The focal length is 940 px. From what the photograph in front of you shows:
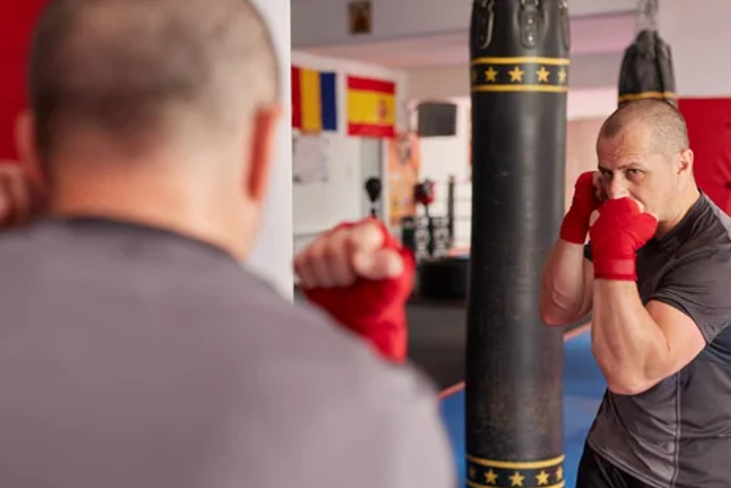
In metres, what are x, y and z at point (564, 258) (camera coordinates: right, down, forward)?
(0.52, 0.04, 2.45)

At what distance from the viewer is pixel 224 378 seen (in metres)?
0.66

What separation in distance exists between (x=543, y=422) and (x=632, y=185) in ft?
4.94

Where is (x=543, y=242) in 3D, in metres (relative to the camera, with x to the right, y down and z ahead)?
(0.65, -0.01, 3.39)

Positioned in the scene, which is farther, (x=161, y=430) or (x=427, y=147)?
(x=427, y=147)

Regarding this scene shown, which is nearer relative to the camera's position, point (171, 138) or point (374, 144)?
point (171, 138)

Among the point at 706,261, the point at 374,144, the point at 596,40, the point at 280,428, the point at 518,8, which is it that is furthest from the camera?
the point at 374,144

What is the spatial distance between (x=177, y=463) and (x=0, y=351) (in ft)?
0.48

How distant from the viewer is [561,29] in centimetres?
339

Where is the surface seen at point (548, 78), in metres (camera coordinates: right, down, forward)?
(0.65, -0.59, 3.35)

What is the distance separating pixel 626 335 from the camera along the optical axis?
200cm

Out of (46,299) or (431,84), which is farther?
(431,84)

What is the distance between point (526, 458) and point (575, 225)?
1.31 meters

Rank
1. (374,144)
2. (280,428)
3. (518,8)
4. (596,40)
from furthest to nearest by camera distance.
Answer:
1. (374,144)
2. (596,40)
3. (518,8)
4. (280,428)

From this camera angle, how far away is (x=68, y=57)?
2.44 ft

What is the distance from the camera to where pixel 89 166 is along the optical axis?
75 centimetres

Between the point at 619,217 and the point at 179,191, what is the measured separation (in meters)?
1.54

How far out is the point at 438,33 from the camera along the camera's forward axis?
8035 millimetres

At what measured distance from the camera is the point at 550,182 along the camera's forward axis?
339 centimetres

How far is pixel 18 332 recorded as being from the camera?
0.66 metres

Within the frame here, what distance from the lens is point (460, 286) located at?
393 inches

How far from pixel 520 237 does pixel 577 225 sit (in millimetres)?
903

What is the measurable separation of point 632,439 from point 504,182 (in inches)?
52.4
